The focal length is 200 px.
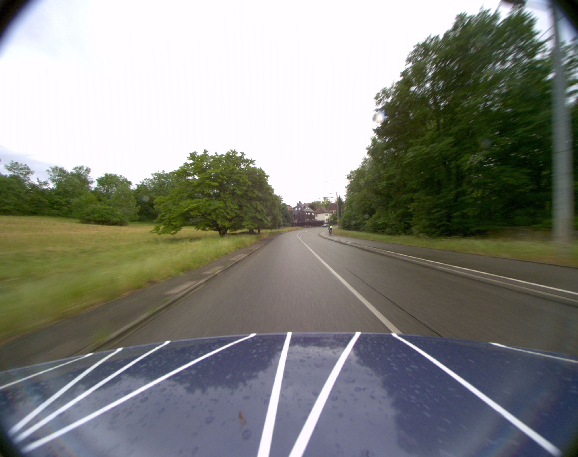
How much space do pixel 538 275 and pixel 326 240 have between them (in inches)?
752

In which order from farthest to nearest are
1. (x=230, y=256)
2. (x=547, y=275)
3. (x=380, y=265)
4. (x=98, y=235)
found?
(x=98, y=235)
(x=230, y=256)
(x=380, y=265)
(x=547, y=275)

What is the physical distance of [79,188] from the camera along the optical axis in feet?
203

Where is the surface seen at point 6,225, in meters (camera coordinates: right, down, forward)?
(-41.45, -0.71, 29.63)

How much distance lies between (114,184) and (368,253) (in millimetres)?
91685

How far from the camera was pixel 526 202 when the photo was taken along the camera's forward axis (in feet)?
41.4

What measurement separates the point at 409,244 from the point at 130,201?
60193 millimetres

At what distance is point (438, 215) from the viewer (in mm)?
13769

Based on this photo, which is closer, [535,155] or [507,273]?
[507,273]

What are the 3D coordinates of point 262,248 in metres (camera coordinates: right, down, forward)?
(-2.36, 1.46, 17.06)

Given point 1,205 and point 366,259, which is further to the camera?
point 1,205

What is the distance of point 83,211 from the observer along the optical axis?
46542 mm

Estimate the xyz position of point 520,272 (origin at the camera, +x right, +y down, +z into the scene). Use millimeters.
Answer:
(6981, 1266, 6147)

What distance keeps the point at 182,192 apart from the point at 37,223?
3290cm

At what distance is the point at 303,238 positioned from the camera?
30.2 metres

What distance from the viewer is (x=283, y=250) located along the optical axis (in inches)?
590

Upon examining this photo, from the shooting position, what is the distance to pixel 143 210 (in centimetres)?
7438

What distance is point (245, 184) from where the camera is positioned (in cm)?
2295

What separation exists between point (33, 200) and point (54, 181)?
1129 cm

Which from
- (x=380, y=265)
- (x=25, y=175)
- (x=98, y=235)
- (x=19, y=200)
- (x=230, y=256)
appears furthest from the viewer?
(x=25, y=175)

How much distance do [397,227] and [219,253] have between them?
19086 millimetres

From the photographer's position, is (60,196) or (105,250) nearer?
(105,250)

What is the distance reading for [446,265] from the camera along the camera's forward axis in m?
7.81
